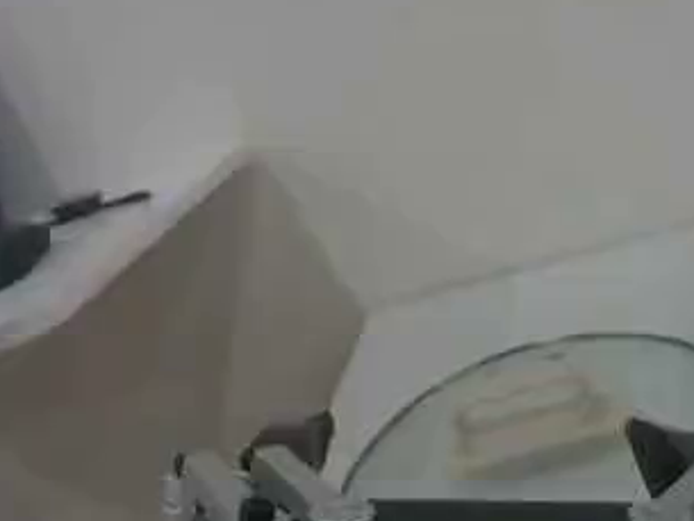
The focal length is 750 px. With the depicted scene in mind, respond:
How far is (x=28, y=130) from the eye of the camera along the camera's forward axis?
0.826 metres

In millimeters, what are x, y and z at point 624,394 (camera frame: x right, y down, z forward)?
(190, 92, 494)

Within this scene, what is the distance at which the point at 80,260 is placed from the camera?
0.545 meters

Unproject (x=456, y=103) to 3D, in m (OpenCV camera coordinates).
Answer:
(0.103, -0.147, 0.696)

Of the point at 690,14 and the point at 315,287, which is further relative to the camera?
the point at 315,287

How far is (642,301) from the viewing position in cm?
59.4

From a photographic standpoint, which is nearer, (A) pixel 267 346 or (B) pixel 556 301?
(B) pixel 556 301

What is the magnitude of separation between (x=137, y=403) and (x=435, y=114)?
19.81 inches

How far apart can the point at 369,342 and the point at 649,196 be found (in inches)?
11.98

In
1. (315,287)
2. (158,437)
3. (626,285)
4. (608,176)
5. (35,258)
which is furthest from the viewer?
(158,437)

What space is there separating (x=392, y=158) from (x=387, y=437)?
286 millimetres

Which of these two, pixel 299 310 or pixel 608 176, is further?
pixel 299 310

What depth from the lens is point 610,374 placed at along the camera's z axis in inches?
20.52

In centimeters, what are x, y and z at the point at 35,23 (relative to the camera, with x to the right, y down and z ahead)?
(-30.0, -23.1, 77.7)

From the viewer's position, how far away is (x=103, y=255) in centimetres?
52.9

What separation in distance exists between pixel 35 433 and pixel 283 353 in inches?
13.99

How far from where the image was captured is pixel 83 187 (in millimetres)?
836

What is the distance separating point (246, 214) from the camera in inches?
31.51

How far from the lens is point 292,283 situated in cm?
81.9

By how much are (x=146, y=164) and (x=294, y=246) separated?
0.566ft

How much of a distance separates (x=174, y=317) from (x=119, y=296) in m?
0.064

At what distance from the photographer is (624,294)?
617mm

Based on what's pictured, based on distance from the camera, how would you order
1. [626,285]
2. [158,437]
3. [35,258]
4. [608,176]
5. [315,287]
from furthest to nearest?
[158,437] > [315,287] > [608,176] > [626,285] > [35,258]
